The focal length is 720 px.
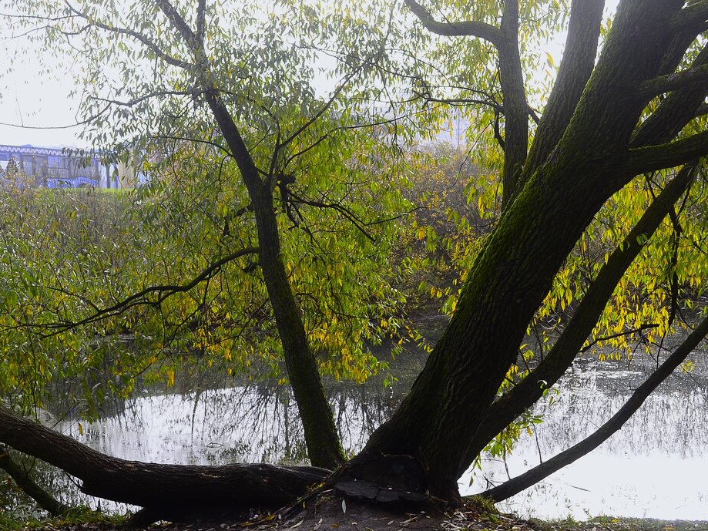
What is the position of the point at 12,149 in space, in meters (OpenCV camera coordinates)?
(-8.97, -3.04, 18.68)

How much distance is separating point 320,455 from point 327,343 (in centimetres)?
164

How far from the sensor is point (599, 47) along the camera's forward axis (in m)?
6.61

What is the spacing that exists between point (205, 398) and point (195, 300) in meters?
5.88

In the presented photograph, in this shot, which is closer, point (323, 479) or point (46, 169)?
point (323, 479)

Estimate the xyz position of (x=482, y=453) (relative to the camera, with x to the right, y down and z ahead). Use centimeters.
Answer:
(169, 247, 944)

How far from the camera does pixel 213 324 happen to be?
23.9 ft

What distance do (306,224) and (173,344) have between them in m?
1.73

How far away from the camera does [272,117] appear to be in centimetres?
544

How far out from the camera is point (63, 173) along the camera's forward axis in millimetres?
17251

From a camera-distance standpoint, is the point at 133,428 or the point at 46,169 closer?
the point at 133,428

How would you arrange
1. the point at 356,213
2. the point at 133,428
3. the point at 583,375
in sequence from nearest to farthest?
the point at 356,213, the point at 133,428, the point at 583,375

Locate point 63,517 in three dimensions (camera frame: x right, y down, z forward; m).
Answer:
(-2.41, 2.09, 5.85)

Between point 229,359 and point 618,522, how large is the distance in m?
3.85

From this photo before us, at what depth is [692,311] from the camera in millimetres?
13811

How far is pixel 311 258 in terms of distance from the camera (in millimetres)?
6857

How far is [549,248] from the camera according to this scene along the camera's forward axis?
386 centimetres

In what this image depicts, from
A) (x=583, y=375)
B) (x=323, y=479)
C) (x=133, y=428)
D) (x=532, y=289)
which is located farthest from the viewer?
(x=583, y=375)

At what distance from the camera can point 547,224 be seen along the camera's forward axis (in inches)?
151

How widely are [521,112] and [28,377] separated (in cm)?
466

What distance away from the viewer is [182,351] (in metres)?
6.93

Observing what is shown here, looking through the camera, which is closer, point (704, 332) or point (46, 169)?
point (704, 332)

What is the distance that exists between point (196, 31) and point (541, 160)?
2.89 m
